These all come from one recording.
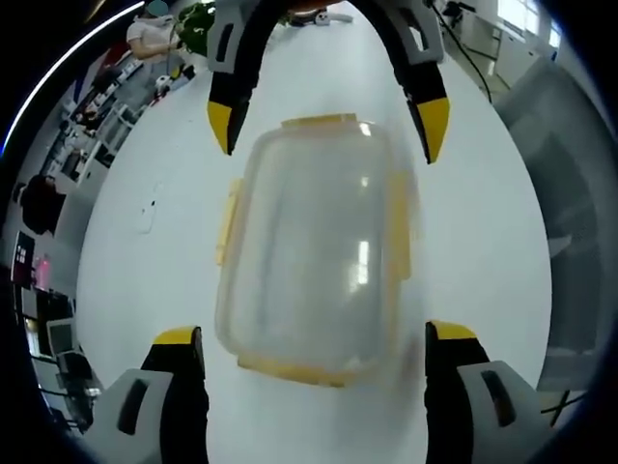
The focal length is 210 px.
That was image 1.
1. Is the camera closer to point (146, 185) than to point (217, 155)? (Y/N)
N.
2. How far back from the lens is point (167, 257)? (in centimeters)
22.9
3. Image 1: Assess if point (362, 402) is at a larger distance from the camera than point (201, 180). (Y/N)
N.
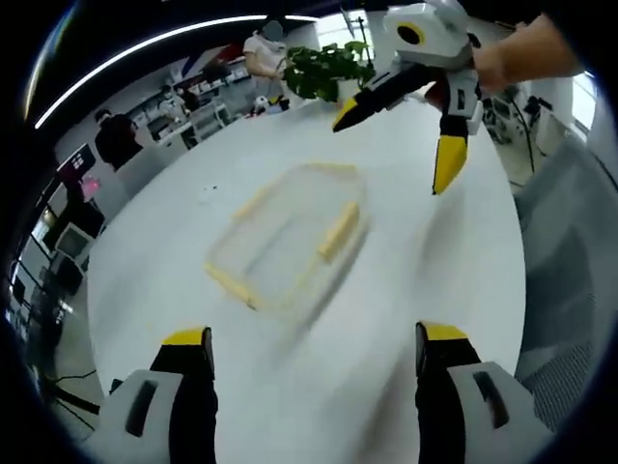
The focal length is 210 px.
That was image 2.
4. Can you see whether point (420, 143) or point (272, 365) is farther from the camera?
point (420, 143)
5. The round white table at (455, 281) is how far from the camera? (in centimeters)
17.8
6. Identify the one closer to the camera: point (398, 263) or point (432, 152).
point (398, 263)
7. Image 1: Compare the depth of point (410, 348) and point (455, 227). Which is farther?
point (455, 227)
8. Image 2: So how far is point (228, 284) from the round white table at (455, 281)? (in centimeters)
22.1
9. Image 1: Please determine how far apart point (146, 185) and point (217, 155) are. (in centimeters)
20.6
